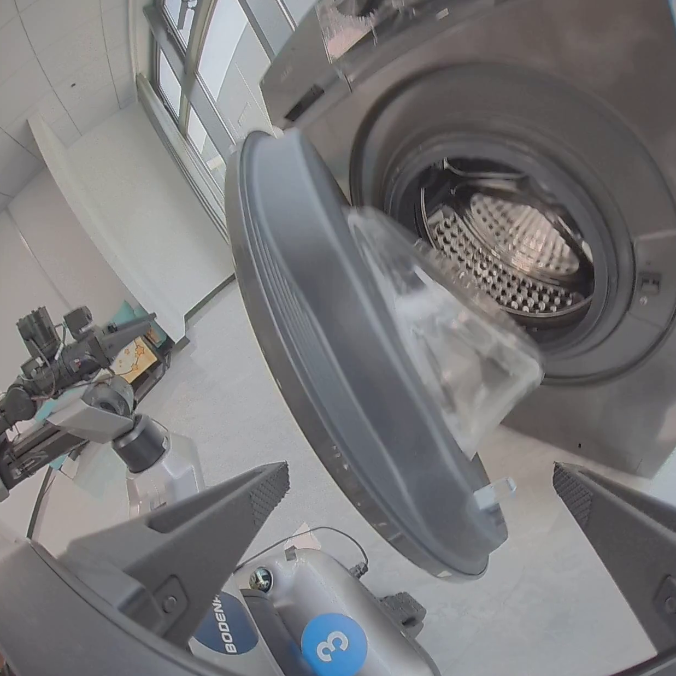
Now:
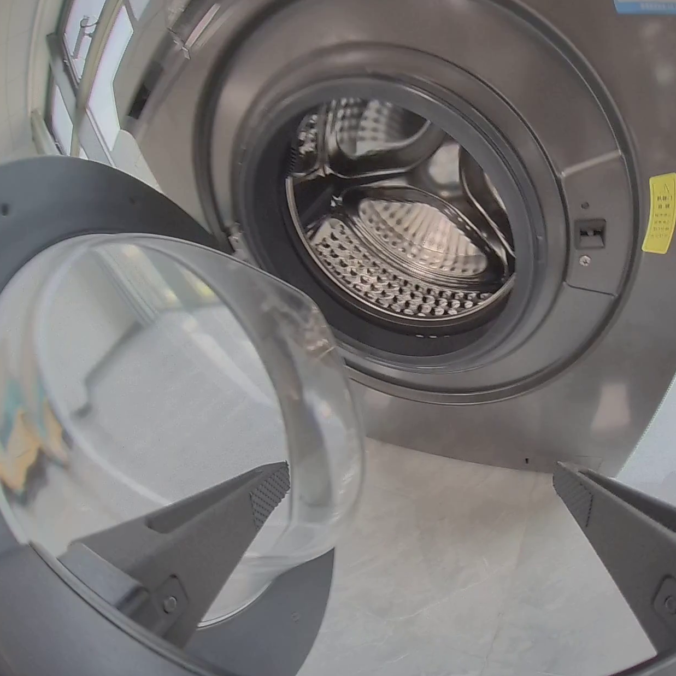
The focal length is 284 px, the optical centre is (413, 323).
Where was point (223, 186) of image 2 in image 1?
[371, 191]
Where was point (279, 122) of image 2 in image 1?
[430, 158]
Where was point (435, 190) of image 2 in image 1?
[539, 195]
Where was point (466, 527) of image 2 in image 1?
[516, 490]
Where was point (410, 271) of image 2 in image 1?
[509, 262]
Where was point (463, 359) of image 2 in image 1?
[544, 351]
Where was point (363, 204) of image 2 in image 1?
[474, 197]
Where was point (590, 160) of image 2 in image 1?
[655, 233]
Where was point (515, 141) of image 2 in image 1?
[603, 210]
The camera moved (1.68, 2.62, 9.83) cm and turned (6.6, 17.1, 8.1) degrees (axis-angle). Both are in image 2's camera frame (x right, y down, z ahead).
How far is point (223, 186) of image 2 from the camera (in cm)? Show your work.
In image 1: (371, 191)
Lens distortion: too large to triangulate
Depth ≈ 25.7 cm
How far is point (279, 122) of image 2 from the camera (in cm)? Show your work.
In image 1: (430, 158)
Lens distortion: too large to triangulate
Depth ≈ 18.7 cm
